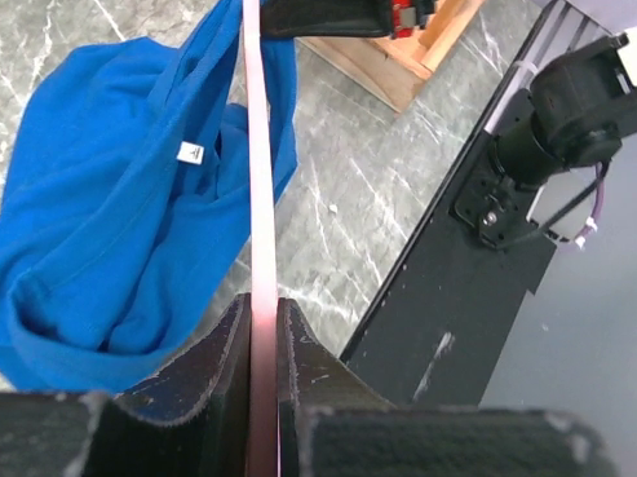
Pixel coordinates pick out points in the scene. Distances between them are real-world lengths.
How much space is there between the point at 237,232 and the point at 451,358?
218 mm

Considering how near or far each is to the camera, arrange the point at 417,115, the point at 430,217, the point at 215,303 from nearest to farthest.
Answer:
the point at 215,303 < the point at 430,217 < the point at 417,115

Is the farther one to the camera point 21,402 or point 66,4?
point 66,4

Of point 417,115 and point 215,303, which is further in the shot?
point 417,115

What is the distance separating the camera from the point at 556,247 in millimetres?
522

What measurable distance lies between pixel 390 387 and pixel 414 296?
8.3cm

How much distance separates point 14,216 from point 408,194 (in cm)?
33.5

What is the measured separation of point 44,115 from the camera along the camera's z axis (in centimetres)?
39.6

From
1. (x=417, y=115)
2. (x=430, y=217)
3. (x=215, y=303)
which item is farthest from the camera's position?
(x=417, y=115)

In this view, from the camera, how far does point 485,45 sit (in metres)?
0.603

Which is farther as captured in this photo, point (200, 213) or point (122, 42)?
point (122, 42)

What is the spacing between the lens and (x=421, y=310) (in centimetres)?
44.6

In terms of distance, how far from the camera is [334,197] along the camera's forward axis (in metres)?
0.461

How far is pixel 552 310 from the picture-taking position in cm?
49.3

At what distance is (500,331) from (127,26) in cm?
43.9

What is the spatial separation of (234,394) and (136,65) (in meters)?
0.382

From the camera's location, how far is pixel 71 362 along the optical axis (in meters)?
0.300

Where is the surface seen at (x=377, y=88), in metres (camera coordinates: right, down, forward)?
(0.059, -0.149, 0.509)

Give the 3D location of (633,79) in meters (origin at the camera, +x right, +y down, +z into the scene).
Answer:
(0.237, -0.119, 0.393)

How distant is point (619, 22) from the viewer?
67.1cm

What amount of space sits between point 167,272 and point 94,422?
1.032 feet

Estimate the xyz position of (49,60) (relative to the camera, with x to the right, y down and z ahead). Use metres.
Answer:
(-0.229, -0.152, 0.418)

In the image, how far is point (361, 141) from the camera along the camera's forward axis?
19.44 inches
